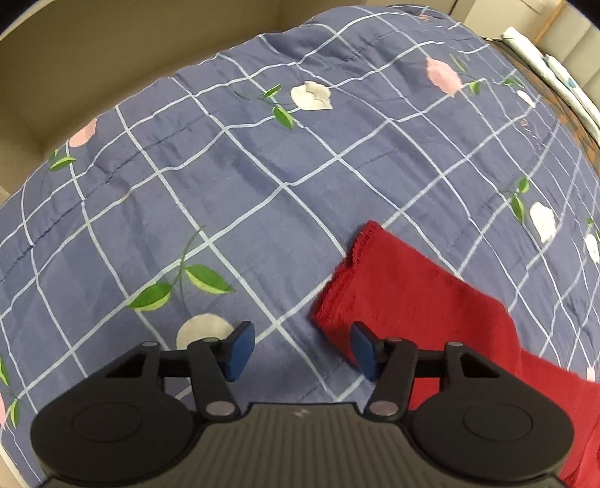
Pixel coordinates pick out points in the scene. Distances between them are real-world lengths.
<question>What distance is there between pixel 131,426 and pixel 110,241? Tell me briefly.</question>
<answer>6 inches or so.</answer>
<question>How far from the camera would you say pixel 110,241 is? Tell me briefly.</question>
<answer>About 6 inches.</answer>
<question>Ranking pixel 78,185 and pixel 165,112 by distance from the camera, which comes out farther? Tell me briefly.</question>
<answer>Looks like pixel 165,112.</answer>
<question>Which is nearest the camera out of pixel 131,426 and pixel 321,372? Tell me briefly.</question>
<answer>Pixel 131,426, it seems.</answer>
